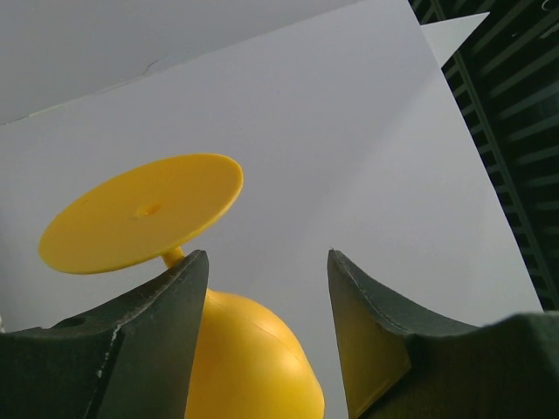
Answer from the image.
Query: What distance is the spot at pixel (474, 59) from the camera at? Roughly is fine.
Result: Roughly 219 centimetres.
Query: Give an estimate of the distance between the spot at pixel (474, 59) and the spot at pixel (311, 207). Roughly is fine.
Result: Roughly 219 centimetres.
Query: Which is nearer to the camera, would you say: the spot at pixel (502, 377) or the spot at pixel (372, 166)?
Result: The spot at pixel (502, 377).
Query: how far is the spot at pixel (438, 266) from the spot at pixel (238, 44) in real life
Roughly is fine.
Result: Roughly 58 centimetres.
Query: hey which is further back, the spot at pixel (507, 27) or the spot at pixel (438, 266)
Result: The spot at pixel (507, 27).
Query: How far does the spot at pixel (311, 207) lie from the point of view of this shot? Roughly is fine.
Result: Roughly 65 centimetres.
